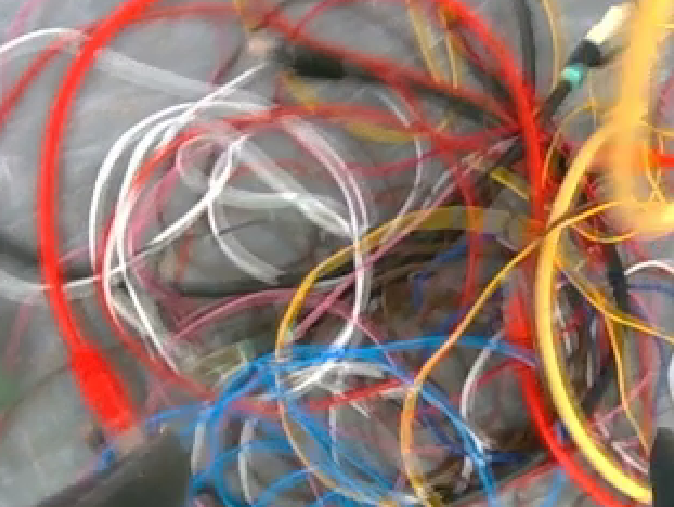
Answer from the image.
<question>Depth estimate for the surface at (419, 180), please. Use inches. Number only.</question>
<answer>14.7</answer>
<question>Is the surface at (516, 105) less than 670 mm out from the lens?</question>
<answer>Yes</answer>
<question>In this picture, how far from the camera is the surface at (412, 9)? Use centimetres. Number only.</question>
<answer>40.5</answer>
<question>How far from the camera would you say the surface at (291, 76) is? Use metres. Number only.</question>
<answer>0.380</answer>
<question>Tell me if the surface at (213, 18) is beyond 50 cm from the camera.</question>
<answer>No</answer>
